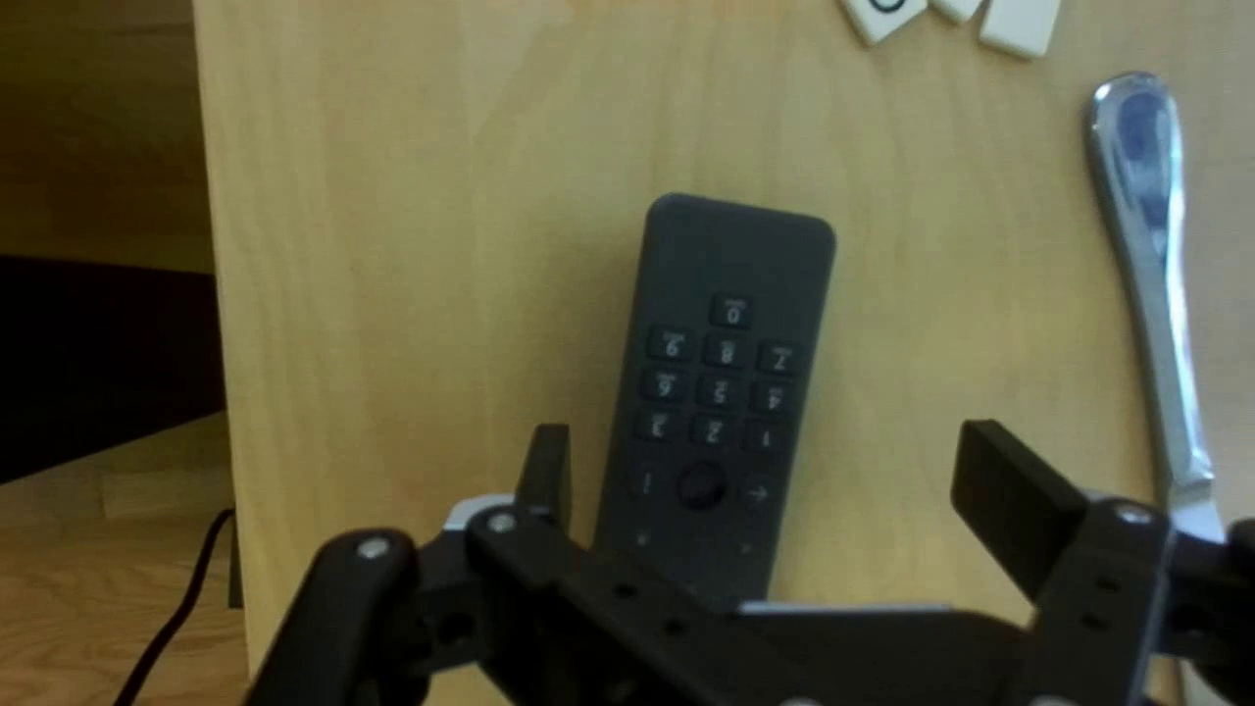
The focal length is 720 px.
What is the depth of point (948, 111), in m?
0.20
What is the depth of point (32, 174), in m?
0.91
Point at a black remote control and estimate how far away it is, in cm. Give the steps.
Position in the image: (733, 258)
Endpoints: (620, 388), (799, 419)
Size in pixels = √((799 − 620)² + (419 − 388)²) = 182 px
Physical size ≈ 4.5 cm
Distance = focal length × physical size ÷ size in pixels = 720 × 4.5 ÷ 182 = 17.8 cm
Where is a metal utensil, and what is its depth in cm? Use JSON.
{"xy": [1134, 124], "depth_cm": 20.9}
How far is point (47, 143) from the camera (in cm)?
91.2
